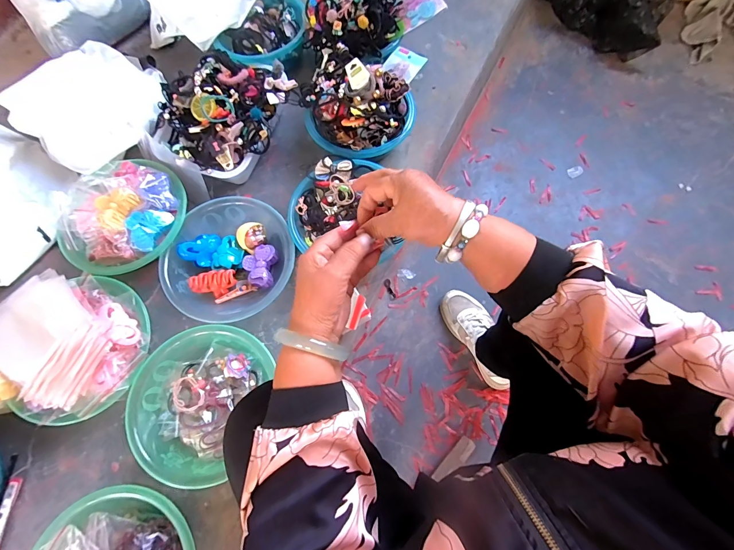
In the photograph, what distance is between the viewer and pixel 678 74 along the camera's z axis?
1097mm

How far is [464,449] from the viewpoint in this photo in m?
0.71

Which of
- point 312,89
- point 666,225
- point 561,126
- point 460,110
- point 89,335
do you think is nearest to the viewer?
point 89,335

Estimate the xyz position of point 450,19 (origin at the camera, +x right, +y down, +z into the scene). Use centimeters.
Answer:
(22.2, -68.2, 89.2)

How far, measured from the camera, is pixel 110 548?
1.617 ft

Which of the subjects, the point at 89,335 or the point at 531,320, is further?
the point at 89,335

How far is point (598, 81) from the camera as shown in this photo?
1072 millimetres

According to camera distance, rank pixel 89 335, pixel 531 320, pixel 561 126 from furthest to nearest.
pixel 561 126, pixel 89 335, pixel 531 320

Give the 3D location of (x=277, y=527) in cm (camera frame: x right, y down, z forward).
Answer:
(-6.8, 19.3, 25.6)

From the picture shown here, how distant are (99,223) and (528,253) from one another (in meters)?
0.69

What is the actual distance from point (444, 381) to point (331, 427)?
554 mm

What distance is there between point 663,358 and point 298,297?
0.30 meters

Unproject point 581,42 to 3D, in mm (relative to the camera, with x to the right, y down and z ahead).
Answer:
(720, -781, 1122)

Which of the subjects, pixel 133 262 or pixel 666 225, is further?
pixel 666 225

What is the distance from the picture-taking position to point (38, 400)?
0.48 m

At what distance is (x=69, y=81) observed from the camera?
71.6 centimetres

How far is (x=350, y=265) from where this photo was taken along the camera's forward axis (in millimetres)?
313

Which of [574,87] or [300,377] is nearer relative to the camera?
[300,377]

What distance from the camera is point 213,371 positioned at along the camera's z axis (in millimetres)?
610

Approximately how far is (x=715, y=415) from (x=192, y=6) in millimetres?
1034

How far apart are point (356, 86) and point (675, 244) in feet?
2.95

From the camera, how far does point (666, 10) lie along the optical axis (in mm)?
1056

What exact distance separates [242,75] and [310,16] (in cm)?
21.5
